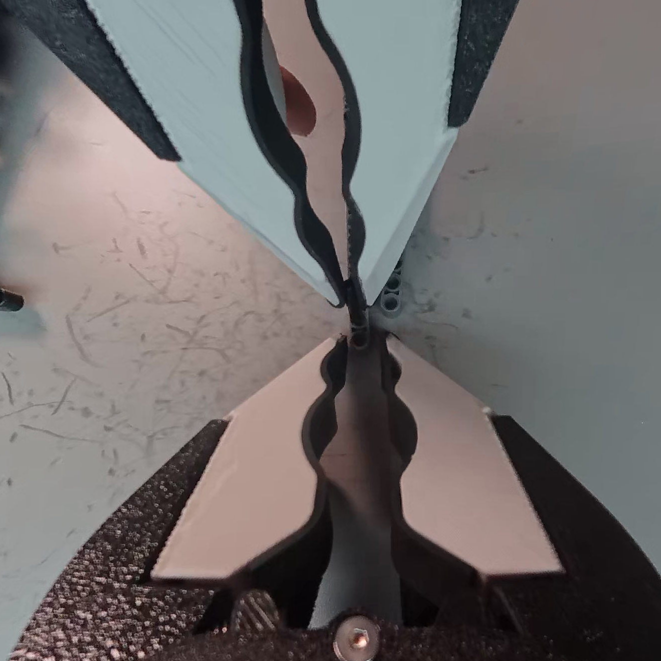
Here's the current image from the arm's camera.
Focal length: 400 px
distance camera to the spot at pixel [369, 564]: 130 mm
distance camera to the spot at pixel [73, 318]: 182 mm
distance camera to the spot at pixel [641, 231]: 149 mm
